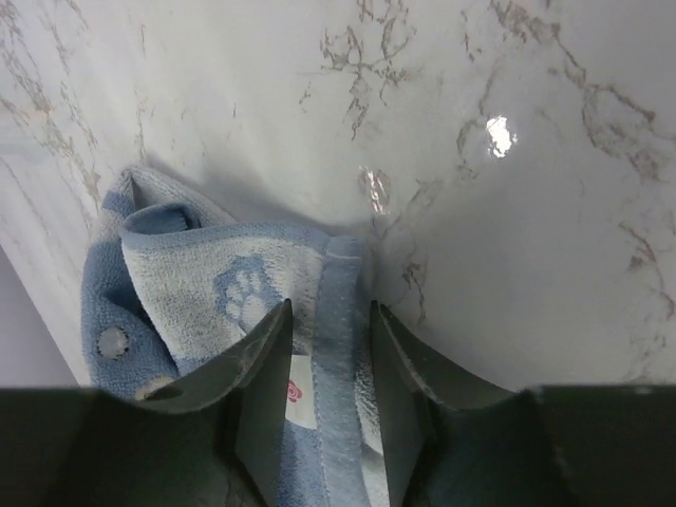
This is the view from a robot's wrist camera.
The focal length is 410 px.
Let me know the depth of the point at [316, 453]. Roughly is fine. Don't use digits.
Sixteen centimetres.

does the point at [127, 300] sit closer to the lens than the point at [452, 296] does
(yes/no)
No.

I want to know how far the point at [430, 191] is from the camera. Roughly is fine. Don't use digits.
Twelve centimetres.

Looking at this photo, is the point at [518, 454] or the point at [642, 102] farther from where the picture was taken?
The point at [642, 102].

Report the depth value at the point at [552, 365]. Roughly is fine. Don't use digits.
Twelve centimetres.

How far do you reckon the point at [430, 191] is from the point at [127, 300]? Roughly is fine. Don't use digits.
Fourteen centimetres.

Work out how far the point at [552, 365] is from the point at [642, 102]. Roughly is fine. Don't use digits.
Seven centimetres.

